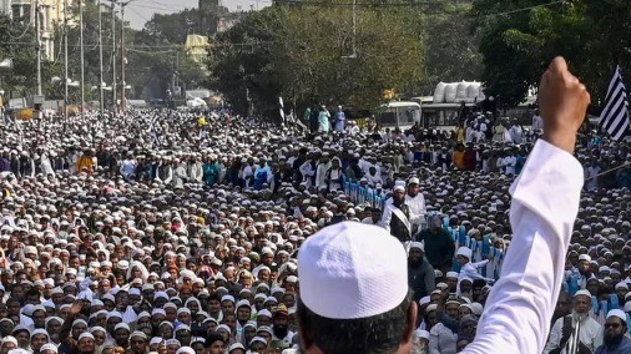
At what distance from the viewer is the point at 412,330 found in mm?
2464

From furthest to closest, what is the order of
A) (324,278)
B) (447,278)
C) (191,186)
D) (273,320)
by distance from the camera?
(191,186) > (447,278) > (273,320) > (324,278)

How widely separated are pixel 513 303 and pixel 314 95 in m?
63.8

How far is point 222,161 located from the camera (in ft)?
140

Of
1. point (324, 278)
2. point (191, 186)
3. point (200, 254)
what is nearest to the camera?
point (324, 278)

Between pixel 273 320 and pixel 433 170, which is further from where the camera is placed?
pixel 433 170

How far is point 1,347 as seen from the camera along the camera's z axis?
13677mm

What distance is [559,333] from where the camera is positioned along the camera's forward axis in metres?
14.0

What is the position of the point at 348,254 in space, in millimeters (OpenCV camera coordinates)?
(47, 111, 2389)

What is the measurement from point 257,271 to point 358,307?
17.2 m

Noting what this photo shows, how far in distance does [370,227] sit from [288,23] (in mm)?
66324

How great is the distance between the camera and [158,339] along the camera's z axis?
44.5 feet

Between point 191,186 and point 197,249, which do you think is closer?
point 197,249

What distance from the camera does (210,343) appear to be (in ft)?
45.6

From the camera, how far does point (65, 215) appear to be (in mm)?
29024

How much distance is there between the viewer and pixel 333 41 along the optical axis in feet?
214

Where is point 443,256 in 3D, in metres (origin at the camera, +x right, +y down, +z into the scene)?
(1.51, 0.93, 19.78)

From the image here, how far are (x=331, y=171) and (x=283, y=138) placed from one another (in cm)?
1926

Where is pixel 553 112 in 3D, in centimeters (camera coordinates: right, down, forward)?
(38, -10, 269)

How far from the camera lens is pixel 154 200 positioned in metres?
32.6

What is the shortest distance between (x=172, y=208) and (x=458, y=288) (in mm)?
13341

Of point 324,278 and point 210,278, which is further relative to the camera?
point 210,278

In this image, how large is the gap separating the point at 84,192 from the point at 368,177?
6.07 metres
